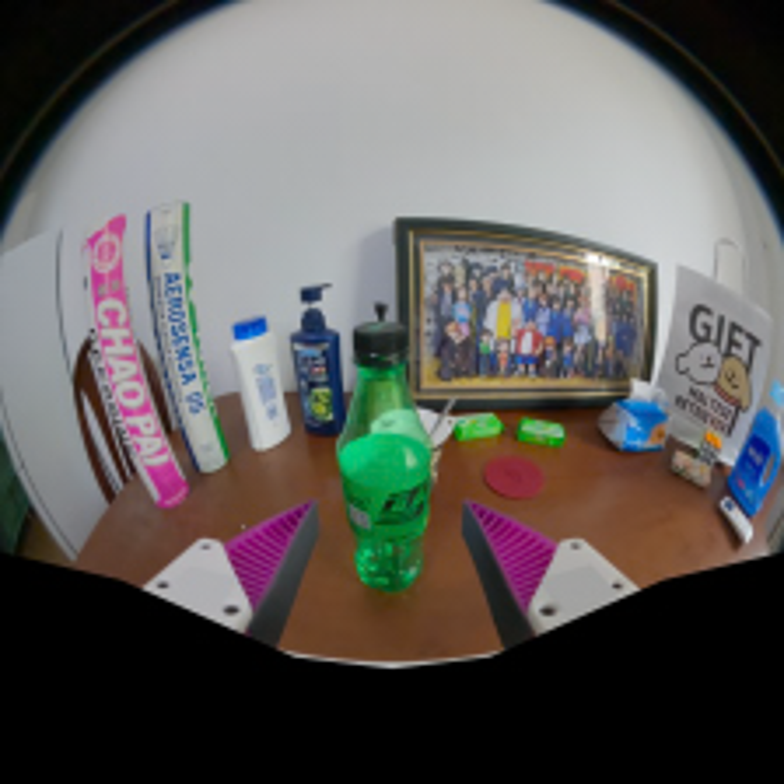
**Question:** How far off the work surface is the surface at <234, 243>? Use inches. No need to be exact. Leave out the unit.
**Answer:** 13

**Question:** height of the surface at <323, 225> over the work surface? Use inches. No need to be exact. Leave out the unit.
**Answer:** 14

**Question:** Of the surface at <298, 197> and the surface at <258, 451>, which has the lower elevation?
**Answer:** surface at <258, 451>

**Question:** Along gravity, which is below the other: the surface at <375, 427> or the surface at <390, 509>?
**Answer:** surface at <390, 509>

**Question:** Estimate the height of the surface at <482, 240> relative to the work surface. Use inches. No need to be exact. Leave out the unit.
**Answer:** 12

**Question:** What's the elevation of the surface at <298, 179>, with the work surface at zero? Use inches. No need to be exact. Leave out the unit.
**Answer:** 18

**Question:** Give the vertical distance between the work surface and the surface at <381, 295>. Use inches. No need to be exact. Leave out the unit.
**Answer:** 8

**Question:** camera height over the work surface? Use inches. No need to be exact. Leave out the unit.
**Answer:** 11

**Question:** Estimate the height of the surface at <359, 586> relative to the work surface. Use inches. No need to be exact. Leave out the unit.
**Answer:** 0

